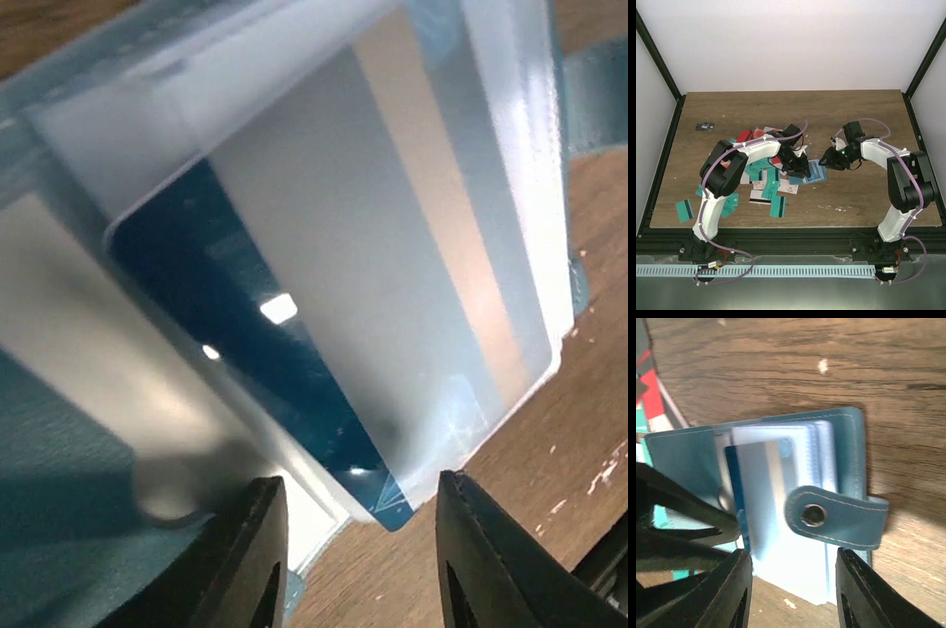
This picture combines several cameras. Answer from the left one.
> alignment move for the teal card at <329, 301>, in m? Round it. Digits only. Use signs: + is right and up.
-0.01, 0.04
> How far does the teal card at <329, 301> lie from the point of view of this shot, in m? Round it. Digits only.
0.08
